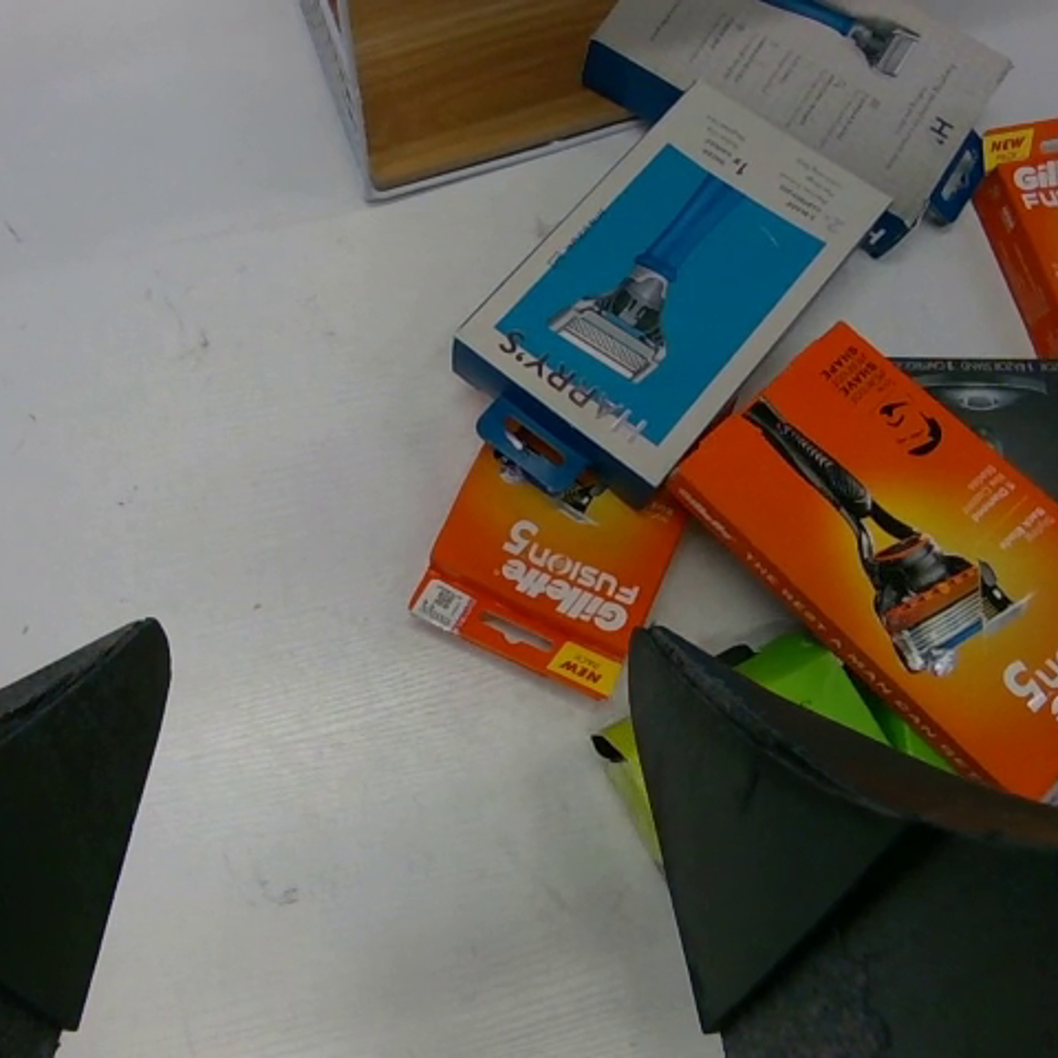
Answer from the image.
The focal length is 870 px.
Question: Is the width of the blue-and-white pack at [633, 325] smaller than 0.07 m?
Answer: no

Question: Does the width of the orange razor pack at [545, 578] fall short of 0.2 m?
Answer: yes

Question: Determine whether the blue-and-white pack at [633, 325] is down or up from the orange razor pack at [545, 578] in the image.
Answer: up

